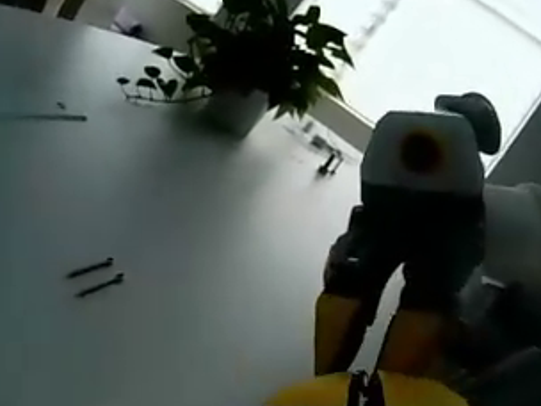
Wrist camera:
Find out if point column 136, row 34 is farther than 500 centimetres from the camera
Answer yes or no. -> No.
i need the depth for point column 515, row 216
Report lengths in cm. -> I'd say 26.3 centimetres.
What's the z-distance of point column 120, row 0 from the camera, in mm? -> Roughly 2787 millimetres from the viewpoint.
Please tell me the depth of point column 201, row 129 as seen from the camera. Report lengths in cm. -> It's 80.0 centimetres away.
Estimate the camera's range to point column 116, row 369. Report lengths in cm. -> Approximately 23.5 centimetres.
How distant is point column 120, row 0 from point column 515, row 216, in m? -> Roughly 3.458 metres.
